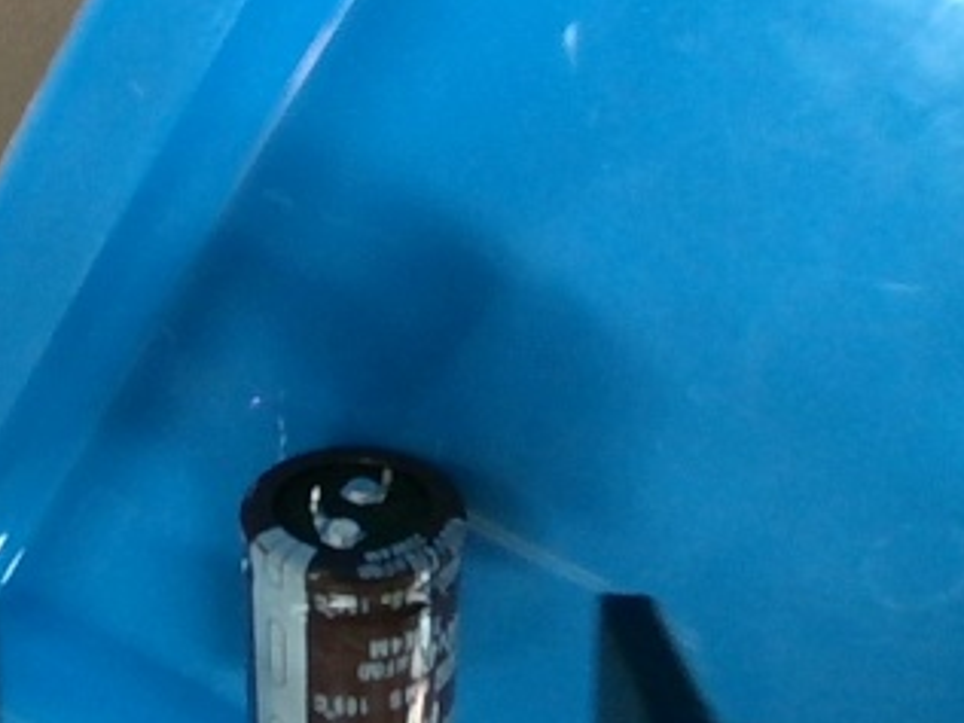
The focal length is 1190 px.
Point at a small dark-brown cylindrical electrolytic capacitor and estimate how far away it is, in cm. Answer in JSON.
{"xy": [358, 639], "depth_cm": 14.6}
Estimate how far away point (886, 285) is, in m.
0.15
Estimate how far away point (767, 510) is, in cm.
16.7
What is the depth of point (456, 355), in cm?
16.2
